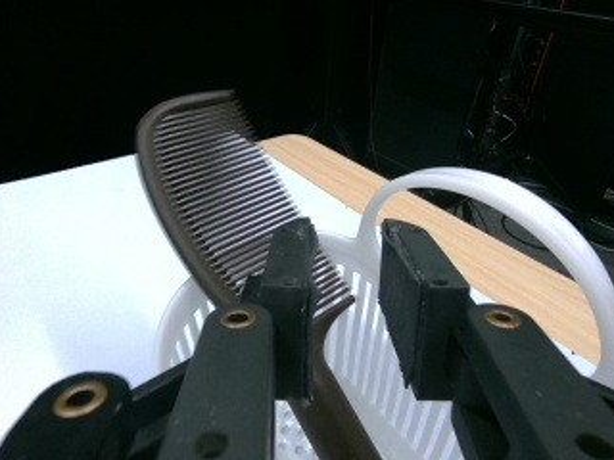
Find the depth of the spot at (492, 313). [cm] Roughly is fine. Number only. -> 7
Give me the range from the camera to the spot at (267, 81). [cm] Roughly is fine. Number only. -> 113
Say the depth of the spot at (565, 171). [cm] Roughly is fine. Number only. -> 150
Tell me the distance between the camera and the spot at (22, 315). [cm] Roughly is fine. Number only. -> 25
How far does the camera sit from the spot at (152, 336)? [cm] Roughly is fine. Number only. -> 25
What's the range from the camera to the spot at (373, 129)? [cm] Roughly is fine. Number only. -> 142
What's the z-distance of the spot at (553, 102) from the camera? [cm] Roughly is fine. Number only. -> 156
